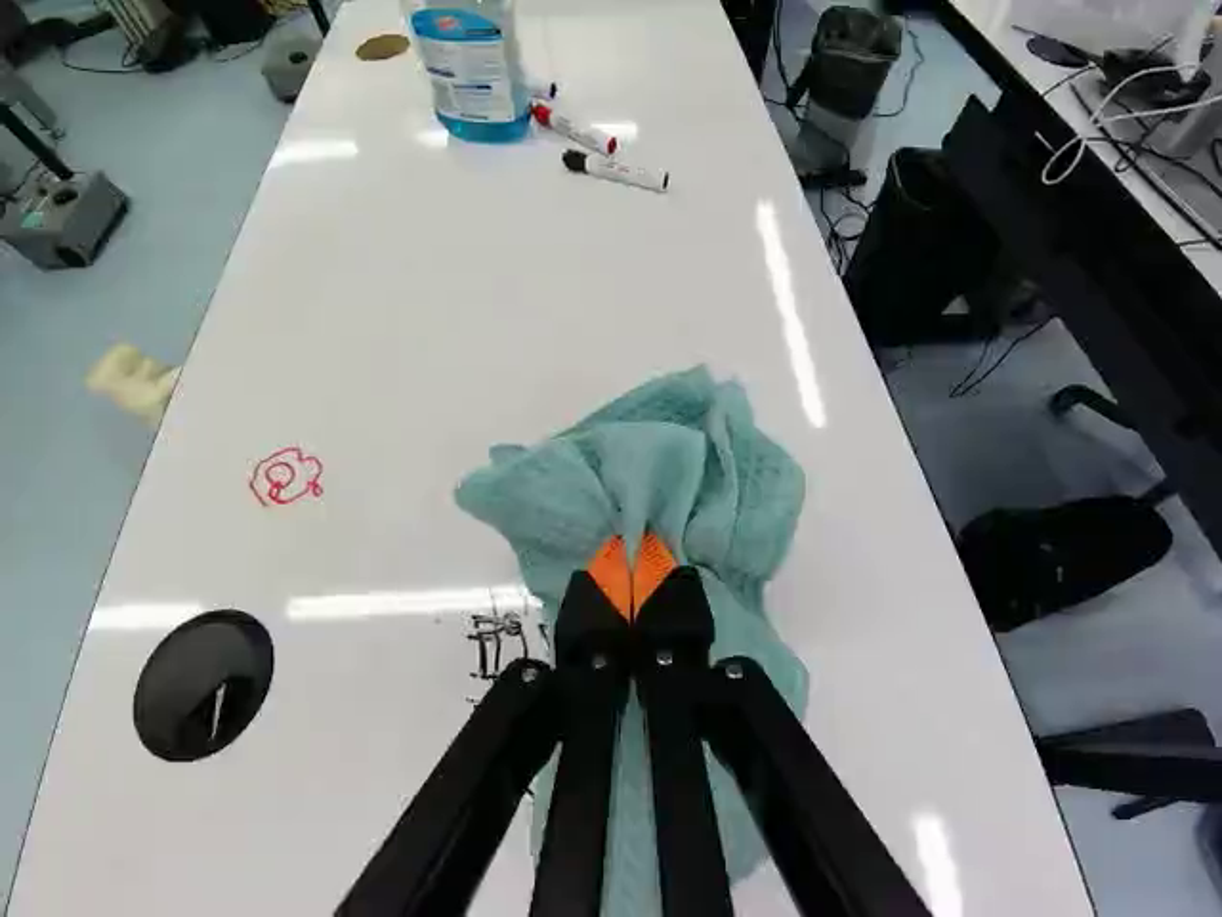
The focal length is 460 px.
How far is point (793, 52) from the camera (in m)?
2.107
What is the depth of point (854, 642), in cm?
29.0
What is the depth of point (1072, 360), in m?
1.356
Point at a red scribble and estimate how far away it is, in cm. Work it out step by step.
Location: (287, 476)
Endpoints: (251, 485), (321, 466)
Apparent span = √((321 - 251)² + (485 - 466)²) = 73 px
Real span ≈ 5.4 cm
Depth = focal length × real span / apparent span = 460 × 5.4 / 73 = 34.0 cm
